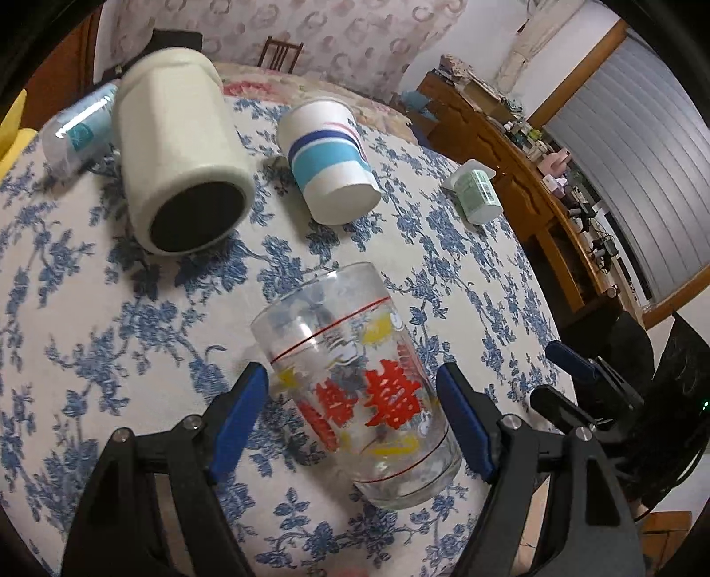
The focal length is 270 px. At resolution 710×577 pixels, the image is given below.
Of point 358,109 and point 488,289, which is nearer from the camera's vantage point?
point 488,289

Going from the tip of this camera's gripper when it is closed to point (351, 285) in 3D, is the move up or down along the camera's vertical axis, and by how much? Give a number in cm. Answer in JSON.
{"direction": "up", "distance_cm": 3.8}

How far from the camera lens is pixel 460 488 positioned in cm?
14.3

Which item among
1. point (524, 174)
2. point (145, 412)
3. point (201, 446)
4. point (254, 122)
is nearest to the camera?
point (201, 446)

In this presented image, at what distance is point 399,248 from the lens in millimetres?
221

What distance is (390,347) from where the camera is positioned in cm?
10.0

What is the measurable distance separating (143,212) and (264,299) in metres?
0.083

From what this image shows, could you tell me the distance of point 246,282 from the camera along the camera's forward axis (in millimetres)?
148

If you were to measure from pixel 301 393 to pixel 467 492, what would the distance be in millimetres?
150

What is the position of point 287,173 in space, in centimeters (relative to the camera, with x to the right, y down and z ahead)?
(-5.4, -10.0, 20.6)

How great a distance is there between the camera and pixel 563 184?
39.49 inches

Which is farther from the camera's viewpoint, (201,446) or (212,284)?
(212,284)

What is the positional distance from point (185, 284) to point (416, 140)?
118.3 cm

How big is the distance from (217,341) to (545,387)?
186mm

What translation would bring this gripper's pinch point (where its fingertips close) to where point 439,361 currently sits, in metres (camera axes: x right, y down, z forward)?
(0.062, 0.013, 0.054)

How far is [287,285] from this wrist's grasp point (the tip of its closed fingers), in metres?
0.063

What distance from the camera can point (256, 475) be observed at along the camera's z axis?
10.3 centimetres

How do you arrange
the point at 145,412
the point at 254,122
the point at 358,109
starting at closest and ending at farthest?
the point at 145,412, the point at 254,122, the point at 358,109

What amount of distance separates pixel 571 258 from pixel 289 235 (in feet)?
4.399

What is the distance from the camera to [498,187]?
1206mm

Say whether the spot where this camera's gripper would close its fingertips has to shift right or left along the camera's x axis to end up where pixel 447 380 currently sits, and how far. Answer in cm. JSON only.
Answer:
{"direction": "right", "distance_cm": 3.7}

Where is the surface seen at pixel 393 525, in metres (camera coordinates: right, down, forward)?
(0.023, 0.133, 0.114)

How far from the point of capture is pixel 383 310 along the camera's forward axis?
105mm

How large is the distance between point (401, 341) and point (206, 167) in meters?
0.108

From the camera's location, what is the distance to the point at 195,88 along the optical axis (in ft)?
0.326

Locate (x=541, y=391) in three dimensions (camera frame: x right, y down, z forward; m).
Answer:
(0.112, 0.058, 0.127)

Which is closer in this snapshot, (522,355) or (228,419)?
(228,419)
